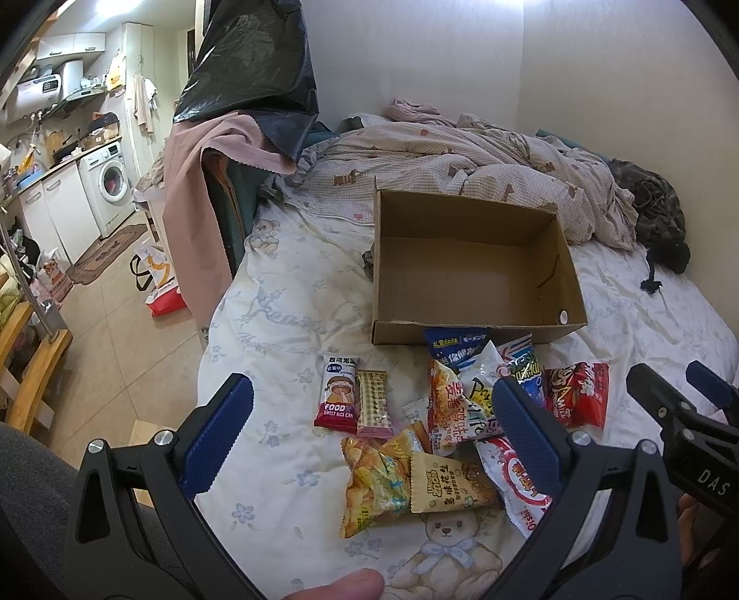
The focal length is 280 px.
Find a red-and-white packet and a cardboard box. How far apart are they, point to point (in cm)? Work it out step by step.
Red-and-white packet: at (337, 411), depth ≈ 27.5 cm
Cardboard box: at (455, 261), depth ≈ 43.2 cm
Difference across the image ≈ 24.1 cm
Depth difference = 43.2 - 27.5 = 15.7 cm
Straight-line distance = sqrt(difference across the image^2 + depth difference^2) = sqrt(24.1^2 + 15.7^2) = 28.8 cm
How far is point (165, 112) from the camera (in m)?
1.815
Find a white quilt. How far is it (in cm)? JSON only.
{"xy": [299, 298], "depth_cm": 43.0}
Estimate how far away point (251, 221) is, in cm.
61.2
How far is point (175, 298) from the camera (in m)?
1.004
